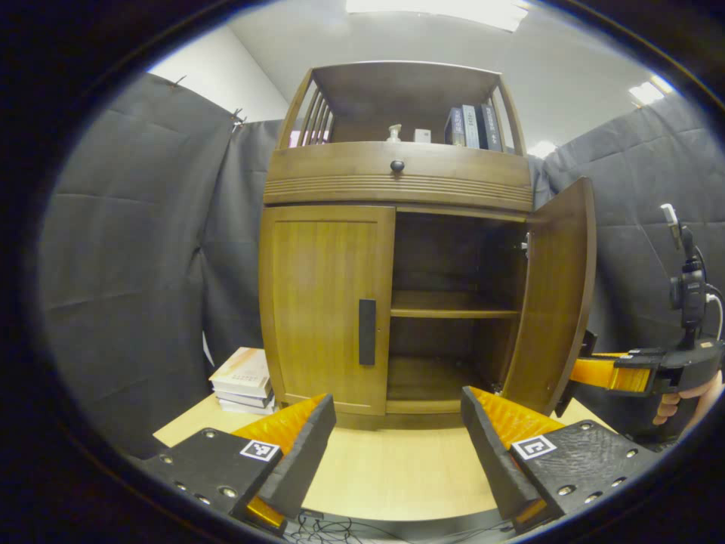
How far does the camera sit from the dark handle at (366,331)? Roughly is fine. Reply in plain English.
From where the picture was taken, the dark handle at (366,331) is about 45 centimeters away.
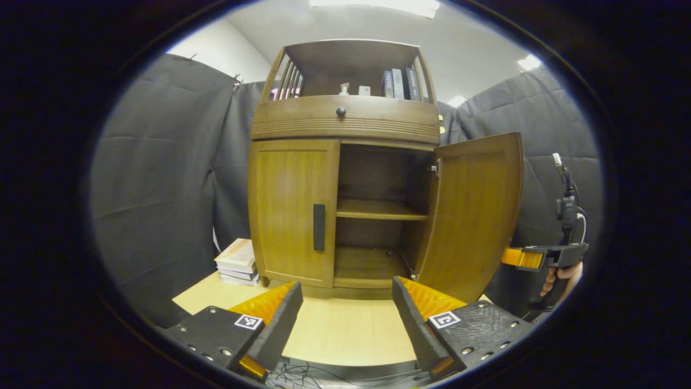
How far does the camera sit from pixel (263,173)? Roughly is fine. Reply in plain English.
From where the picture was taken, pixel (263,173) is about 48 centimeters away.
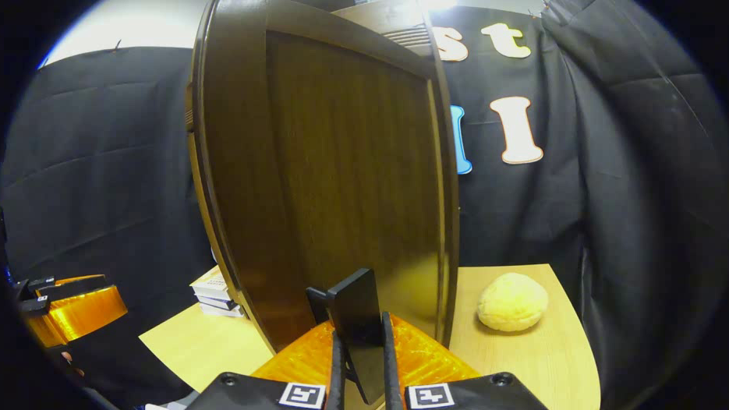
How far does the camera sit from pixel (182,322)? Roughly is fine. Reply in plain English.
From where the picture was taken, pixel (182,322) is about 57 centimeters away.
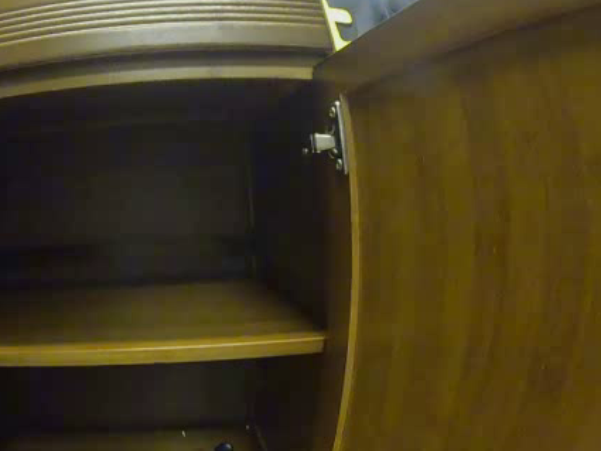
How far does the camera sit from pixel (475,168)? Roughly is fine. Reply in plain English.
From where the picture was taken, pixel (475,168) is about 19 centimeters away.
